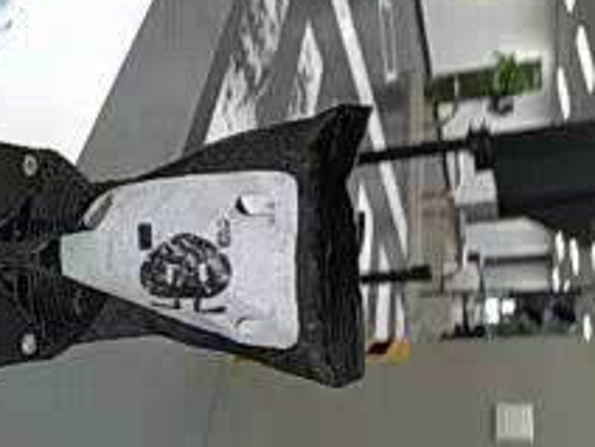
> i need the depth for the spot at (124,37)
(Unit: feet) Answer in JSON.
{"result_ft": 2.5}
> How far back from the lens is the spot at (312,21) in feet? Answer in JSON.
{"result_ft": 15.1}
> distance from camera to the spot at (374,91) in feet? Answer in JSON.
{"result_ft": 21.8}
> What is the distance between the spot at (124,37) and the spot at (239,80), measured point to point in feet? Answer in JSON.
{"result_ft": 8.0}
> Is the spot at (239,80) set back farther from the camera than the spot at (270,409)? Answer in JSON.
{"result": true}
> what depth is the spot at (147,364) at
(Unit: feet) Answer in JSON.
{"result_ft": 6.7}
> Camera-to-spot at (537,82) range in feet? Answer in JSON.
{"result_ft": 26.2}
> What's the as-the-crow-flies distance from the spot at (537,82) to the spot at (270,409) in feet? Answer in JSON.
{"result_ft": 22.8}
